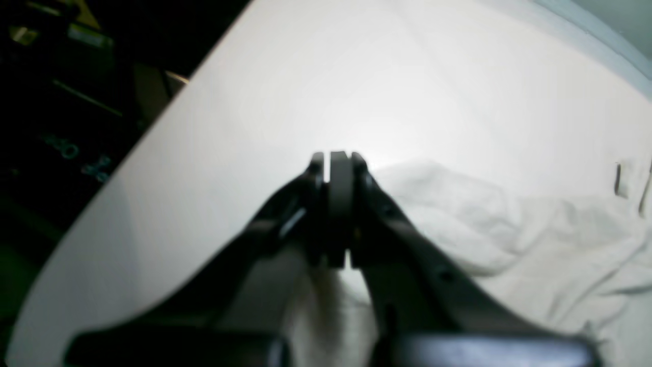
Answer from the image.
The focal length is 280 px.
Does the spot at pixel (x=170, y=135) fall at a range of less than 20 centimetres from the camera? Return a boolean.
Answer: False
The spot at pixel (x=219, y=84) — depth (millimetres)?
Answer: ~338 millimetres
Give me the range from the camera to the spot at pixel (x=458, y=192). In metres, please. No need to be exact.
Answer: ~0.31 metres
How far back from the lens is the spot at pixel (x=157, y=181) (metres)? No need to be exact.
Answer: ~0.29 metres
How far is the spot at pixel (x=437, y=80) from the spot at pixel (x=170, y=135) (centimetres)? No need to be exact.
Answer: ~34 centimetres
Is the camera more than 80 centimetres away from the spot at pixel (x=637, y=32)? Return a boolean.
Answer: False
